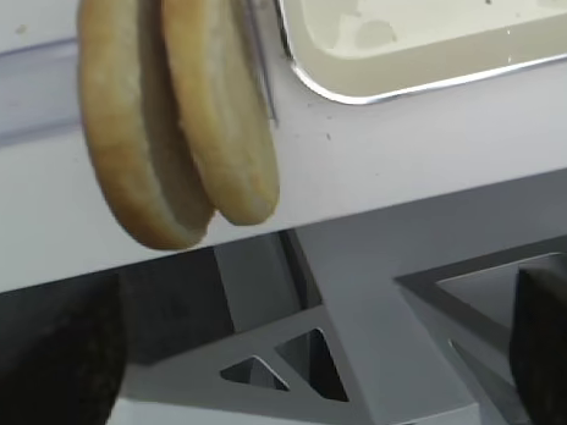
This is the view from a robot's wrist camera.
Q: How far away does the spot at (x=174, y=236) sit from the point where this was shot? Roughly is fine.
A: Roughly 163 mm
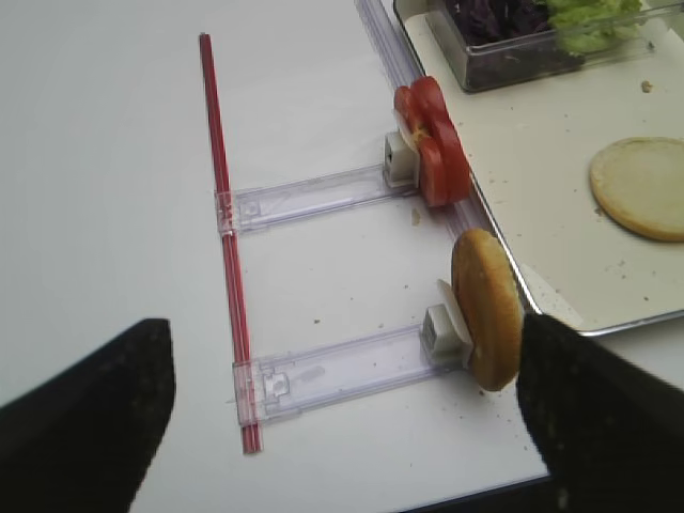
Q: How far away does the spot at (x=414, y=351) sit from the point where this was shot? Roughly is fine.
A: Roughly 334 mm
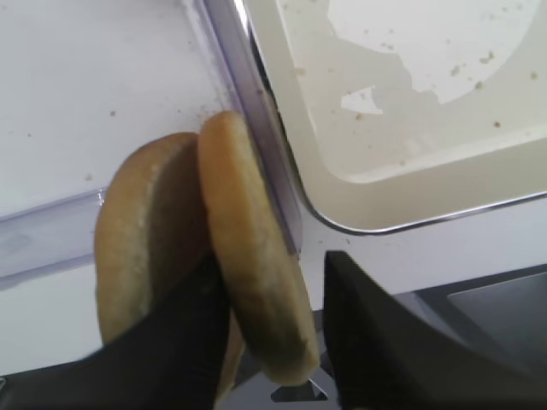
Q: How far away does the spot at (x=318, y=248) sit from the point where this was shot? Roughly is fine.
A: Roughly 203 mm
